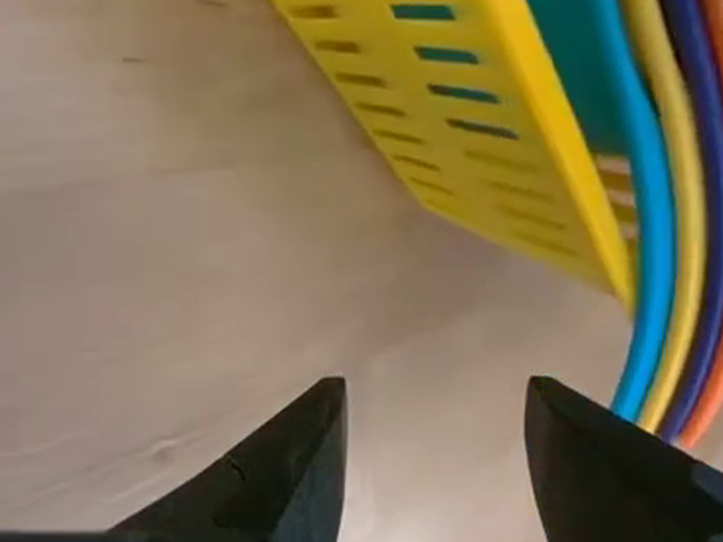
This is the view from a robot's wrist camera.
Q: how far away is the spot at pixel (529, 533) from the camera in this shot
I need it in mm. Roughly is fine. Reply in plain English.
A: Estimated at 234 millimeters.
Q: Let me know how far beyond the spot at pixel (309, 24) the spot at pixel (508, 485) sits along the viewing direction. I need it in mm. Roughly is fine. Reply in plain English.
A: Roughly 104 millimeters.
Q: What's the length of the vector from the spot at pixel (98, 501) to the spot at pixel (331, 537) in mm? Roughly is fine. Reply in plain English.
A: Roughly 48 millimeters.
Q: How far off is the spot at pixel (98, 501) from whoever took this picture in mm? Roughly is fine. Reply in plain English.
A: The camera is 111 millimeters from the spot at pixel (98, 501).
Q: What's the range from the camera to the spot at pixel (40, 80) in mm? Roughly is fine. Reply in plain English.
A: Approximately 92 millimeters.
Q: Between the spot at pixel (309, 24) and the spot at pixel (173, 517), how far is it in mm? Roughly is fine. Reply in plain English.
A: My estimate is 84 millimeters.
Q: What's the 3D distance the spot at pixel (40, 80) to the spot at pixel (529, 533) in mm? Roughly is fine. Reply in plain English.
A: About 218 millimeters apart.
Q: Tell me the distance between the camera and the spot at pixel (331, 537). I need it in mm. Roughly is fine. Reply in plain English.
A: I'd say 88 millimeters.
